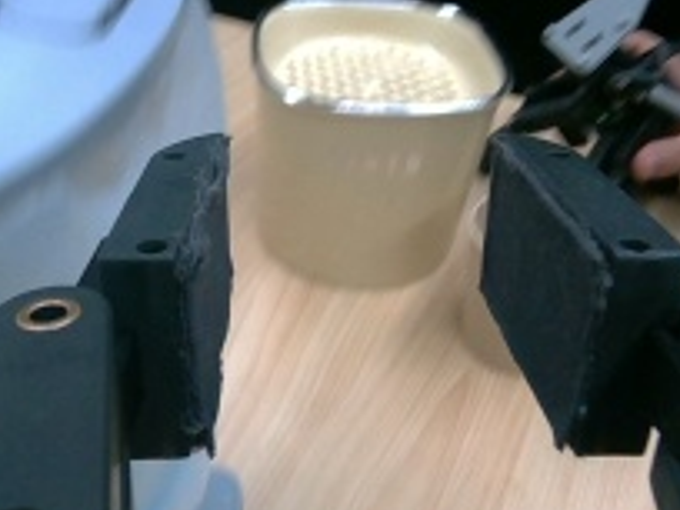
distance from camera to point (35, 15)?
Roughly 13.6 cm
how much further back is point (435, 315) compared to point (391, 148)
Roughly 6.4 cm
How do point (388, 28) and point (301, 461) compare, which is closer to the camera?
Point (301, 461)
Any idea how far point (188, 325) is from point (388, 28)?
Roughly 42.0 cm
